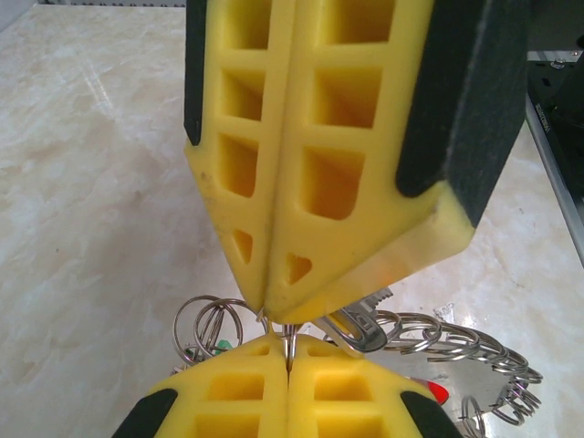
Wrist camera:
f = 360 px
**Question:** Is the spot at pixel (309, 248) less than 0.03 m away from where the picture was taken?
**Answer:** No.

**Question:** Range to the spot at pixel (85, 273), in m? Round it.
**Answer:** About 0.28 m.

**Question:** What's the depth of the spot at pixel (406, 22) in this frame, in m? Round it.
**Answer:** About 0.04 m.

